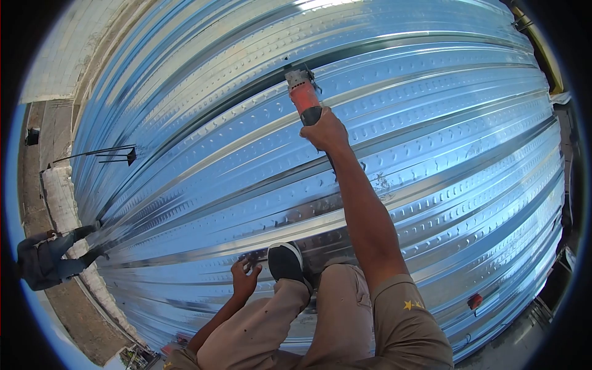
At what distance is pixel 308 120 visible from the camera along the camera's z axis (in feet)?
1.41

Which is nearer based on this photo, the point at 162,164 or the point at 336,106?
the point at 336,106

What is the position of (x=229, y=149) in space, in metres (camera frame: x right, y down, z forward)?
(-0.212, -0.128, 0.578)

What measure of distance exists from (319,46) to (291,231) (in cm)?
64.5

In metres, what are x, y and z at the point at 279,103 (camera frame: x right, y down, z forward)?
(-0.050, -0.269, 0.555)

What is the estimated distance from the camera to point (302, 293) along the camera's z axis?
1.628ft

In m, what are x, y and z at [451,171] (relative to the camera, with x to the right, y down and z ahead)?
(0.507, -0.057, 0.454)

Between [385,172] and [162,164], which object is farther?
[162,164]

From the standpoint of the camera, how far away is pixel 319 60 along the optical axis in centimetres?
55.3

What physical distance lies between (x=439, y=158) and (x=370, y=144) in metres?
0.24

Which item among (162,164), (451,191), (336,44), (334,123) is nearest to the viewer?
(334,123)

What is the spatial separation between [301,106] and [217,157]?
0.33 m

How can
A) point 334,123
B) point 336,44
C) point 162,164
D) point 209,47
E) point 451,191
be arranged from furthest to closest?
point 162,164, point 209,47, point 336,44, point 451,191, point 334,123

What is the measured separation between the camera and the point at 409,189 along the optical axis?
0.50 metres

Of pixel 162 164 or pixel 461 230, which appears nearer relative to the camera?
pixel 461 230

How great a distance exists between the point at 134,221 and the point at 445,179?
1.43 metres

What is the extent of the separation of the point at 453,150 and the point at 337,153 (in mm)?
440

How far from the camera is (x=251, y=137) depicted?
0.55 meters

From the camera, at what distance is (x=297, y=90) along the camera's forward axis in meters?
0.44

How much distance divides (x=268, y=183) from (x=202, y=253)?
45.9cm

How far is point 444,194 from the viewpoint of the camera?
1.428 feet

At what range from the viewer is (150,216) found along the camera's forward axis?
704mm

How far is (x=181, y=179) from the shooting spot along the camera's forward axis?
2.093 ft
